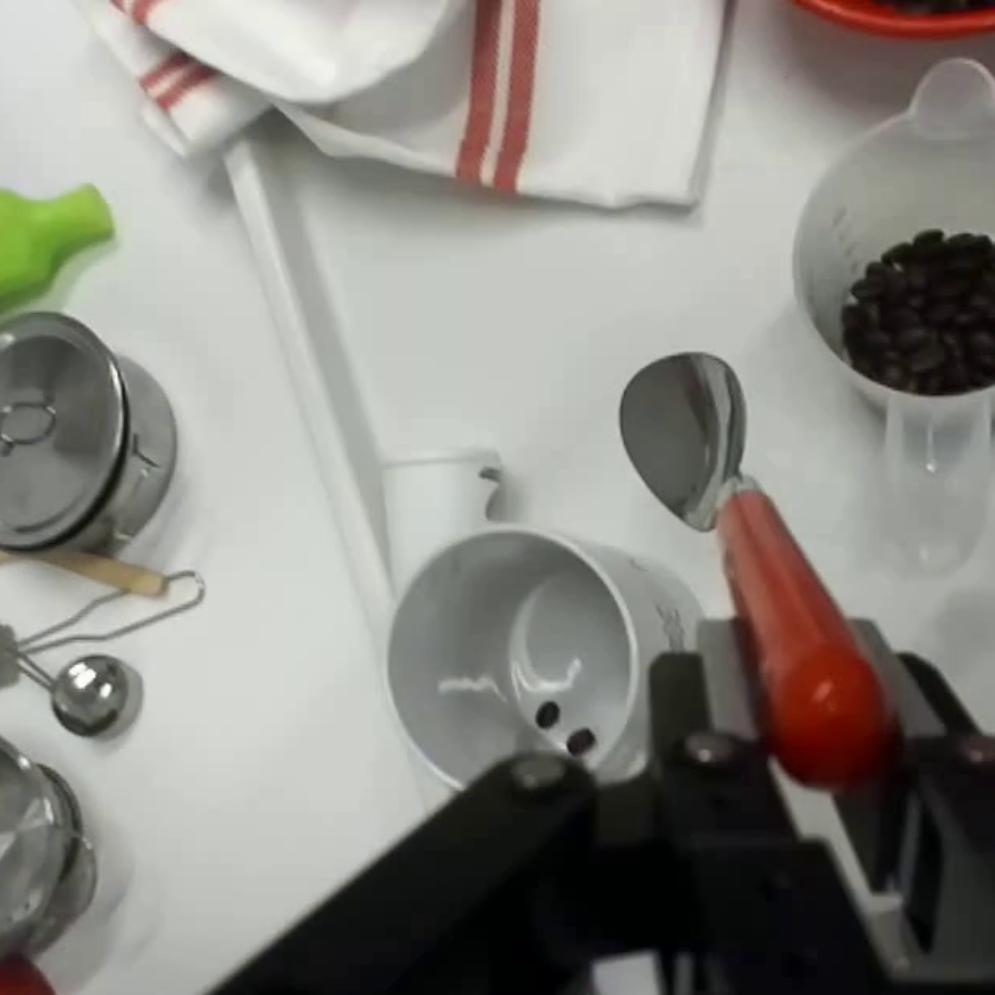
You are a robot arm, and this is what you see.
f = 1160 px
* **distance camera to the spoon at pixel [94, 695]:** 50.8 centimetres
* **the spoon at pixel [94, 695] grip opening:** 3.8 centimetres
